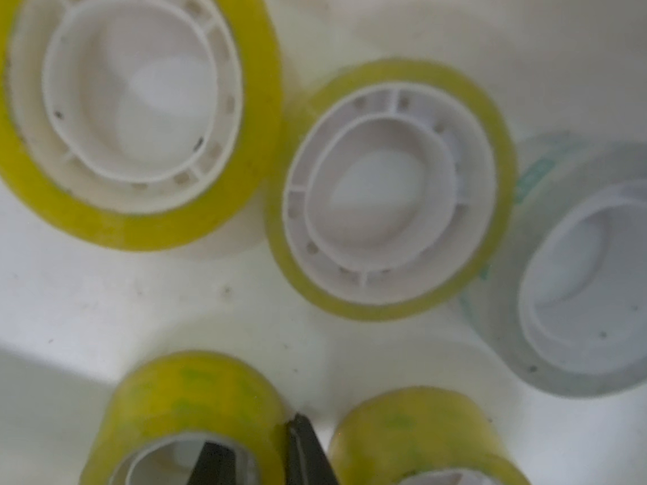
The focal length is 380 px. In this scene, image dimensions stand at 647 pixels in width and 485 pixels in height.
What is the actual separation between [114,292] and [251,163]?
47 mm

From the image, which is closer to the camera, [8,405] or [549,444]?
[8,405]

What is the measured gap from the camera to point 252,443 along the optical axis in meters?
0.079

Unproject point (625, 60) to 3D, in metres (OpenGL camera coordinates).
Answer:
(0.056, 0.032, -0.082)

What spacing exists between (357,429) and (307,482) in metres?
0.028

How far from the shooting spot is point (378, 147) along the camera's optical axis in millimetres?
79

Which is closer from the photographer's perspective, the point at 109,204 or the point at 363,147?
the point at 109,204

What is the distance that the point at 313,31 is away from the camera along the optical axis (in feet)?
0.227

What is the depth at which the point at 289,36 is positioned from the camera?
69 mm

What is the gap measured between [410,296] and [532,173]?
0.030 metres

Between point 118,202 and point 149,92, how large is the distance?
0.90 inches

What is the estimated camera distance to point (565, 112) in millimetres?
83

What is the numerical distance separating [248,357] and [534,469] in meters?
0.087

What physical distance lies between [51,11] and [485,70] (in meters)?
0.075

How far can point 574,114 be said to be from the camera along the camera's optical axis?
3.29 inches

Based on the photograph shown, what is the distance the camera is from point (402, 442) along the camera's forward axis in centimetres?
9.4

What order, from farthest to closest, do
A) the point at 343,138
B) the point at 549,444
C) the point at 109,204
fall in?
the point at 549,444 > the point at 343,138 > the point at 109,204

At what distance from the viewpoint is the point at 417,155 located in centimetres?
8.1

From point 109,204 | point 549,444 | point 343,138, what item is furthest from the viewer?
point 549,444

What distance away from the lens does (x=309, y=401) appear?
10.0 cm

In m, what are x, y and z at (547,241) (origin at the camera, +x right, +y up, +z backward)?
(0.037, 0.000, -0.073)

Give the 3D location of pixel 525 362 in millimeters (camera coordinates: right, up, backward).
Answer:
(37, -21, -81)

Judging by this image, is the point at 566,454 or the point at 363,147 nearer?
the point at 363,147
